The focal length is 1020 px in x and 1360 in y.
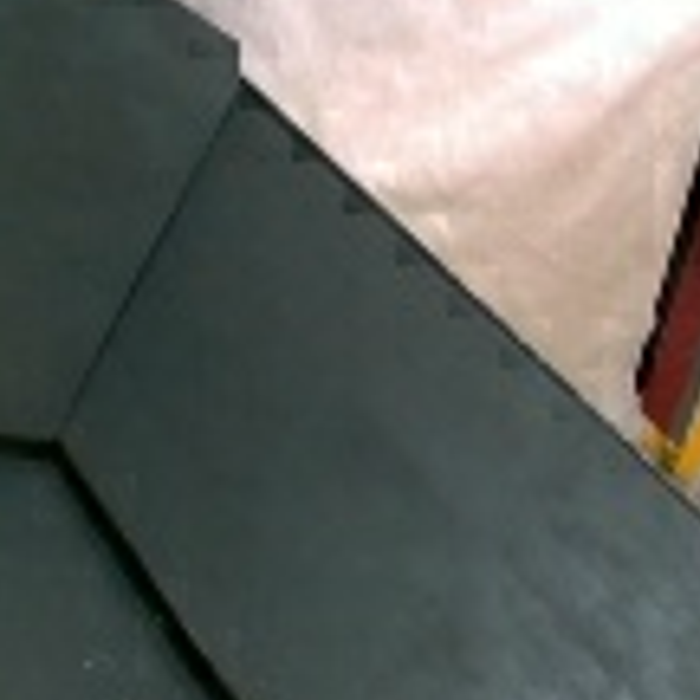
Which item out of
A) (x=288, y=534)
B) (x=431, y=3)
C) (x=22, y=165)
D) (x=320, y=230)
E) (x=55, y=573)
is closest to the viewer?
(x=55, y=573)

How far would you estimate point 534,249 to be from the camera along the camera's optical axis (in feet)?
1.94

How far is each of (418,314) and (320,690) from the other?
167 millimetres

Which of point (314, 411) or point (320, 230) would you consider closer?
point (314, 411)

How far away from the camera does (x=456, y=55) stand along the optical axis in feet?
2.11

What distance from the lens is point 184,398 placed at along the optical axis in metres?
0.50

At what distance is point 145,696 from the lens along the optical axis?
0.40 meters

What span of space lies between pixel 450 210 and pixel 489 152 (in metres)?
0.04

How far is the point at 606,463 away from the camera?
473mm

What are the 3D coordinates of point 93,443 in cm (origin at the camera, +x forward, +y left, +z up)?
(48.7, 12.1, -3.3)

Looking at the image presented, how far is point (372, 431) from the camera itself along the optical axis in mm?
485

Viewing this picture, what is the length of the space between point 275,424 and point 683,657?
0.656ft

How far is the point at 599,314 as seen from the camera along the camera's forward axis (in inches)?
22.91

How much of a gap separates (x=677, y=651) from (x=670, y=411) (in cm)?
32.5

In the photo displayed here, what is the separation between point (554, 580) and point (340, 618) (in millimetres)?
94

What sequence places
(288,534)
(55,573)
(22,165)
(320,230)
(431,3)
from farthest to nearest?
(431,3) > (320,230) > (22,165) > (288,534) > (55,573)

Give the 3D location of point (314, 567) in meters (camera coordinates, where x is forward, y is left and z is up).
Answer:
(0.447, 0.015, -0.071)

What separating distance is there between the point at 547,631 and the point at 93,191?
0.28 meters

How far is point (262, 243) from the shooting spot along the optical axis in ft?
1.81

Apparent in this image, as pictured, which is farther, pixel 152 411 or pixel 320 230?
pixel 320 230

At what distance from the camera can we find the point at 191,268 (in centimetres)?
54.5

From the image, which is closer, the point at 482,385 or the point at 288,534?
the point at 288,534

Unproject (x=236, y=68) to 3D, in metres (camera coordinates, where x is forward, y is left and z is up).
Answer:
(0.632, 0.070, 0.132)
